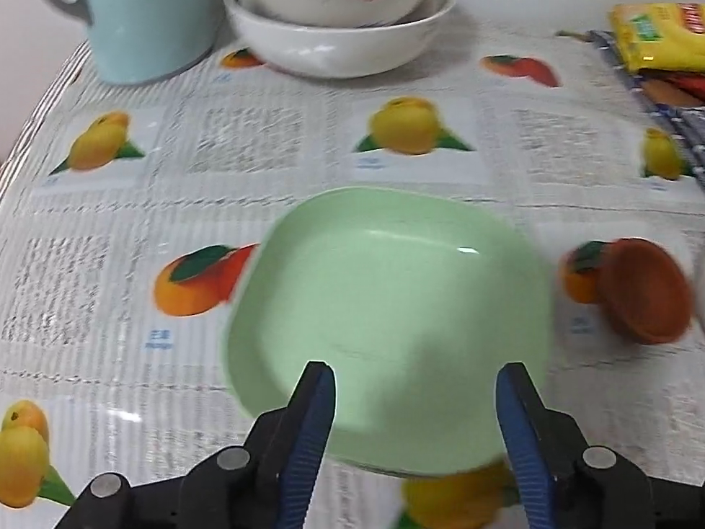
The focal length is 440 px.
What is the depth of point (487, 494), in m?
0.194
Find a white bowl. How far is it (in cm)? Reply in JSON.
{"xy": [312, 51], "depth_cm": 28.9}
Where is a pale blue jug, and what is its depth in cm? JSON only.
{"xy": [148, 6], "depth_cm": 26.8}
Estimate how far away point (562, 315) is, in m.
0.256
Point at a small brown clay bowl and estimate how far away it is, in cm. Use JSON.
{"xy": [644, 289], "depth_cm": 25.9}
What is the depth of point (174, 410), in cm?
19.1
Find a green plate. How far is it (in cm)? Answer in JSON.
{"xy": [416, 295], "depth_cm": 23.6}
